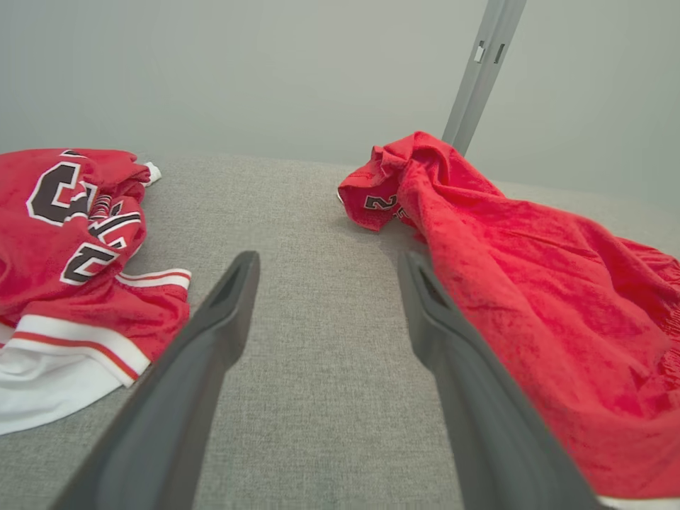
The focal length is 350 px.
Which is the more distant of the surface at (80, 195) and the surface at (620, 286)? The surface at (620, 286).
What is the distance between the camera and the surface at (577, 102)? 28.6 inches.
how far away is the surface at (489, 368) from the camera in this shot 2.8 inches.
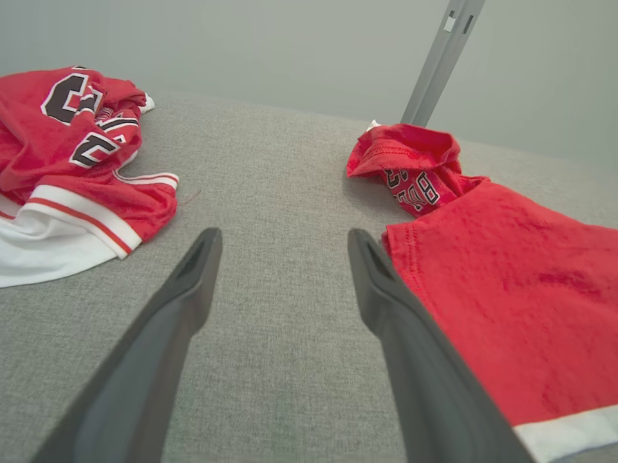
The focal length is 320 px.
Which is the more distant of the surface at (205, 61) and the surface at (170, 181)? The surface at (205, 61).
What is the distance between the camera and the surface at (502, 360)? 7.6 inches.
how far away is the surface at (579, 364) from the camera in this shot 7.6 inches.
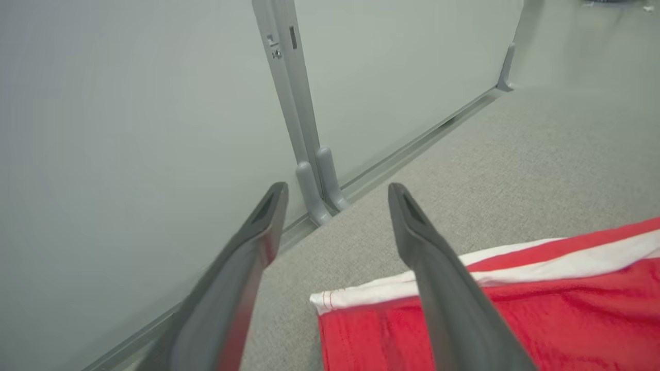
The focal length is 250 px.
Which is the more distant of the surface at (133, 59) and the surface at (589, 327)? The surface at (133, 59).
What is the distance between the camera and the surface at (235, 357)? 2.5 inches.
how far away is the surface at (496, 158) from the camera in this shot 12.7 inches.
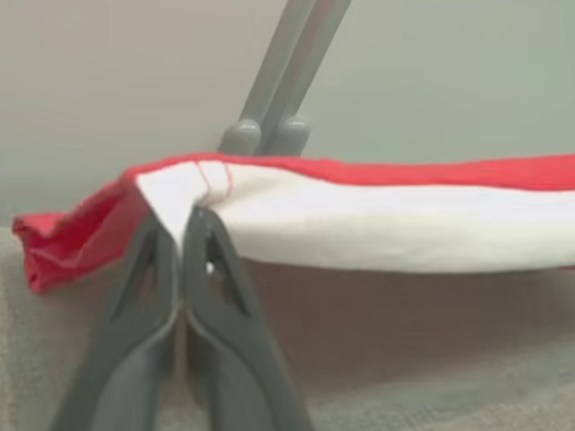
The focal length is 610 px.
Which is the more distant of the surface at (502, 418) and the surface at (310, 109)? The surface at (310, 109).
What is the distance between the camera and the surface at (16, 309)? 7.2 inches.
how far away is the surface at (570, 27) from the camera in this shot 27.7 inches.
